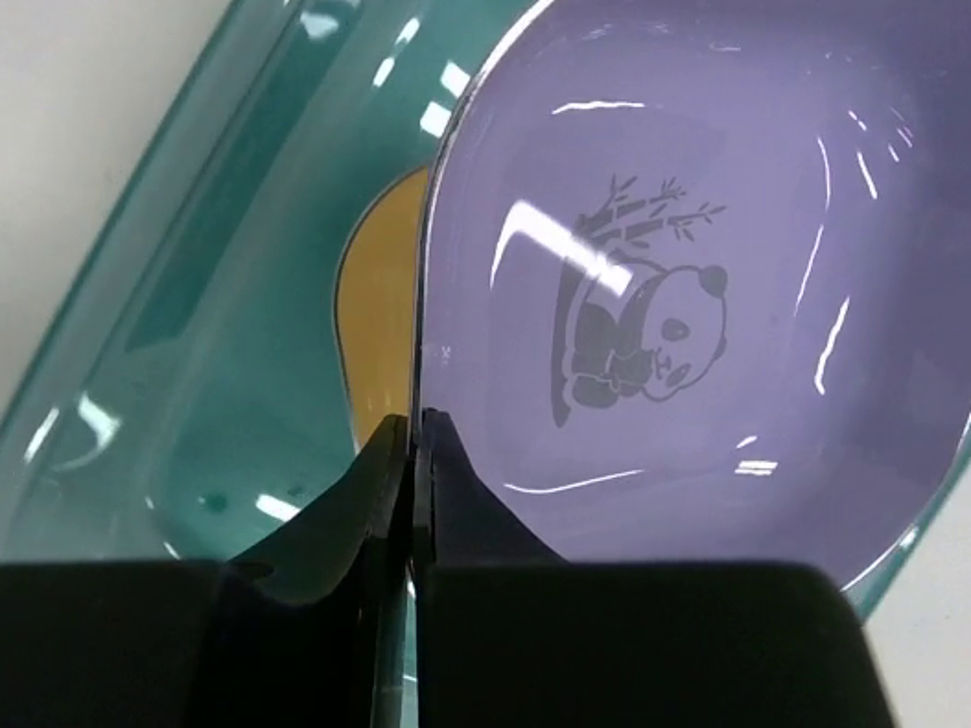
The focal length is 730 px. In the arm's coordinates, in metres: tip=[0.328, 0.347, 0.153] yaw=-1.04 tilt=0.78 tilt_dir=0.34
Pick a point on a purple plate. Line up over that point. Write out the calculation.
Purple plate: at (730, 229)
Going straight down, the gripper lands at: (390, 382)
Offset right in the image ≈ 0.078 m
Offset up in the image ≈ 0.041 m
Image right, in the arm's axes = (cos(yaw), sin(yaw)) = (cos(-1.04), sin(-1.04)) = (0.506, -0.862)
Image up, in the arm's axes = (-sin(yaw), cos(yaw)) = (0.862, 0.506)
Move = offset right × image right + offset up × image up = 0.078 × (0.506, -0.862) + 0.041 × (0.862, 0.506) = (0.075, -0.046) m
Goal = tip + move = (0.328, 0.347) + (0.075, -0.046) = (0.403, 0.301) m
Length of the move = √(0.075² + (-0.046)²) = 0.088 m
Lined up before the move (within 0.02 m)? 0.088 ≥ 0.02, so no
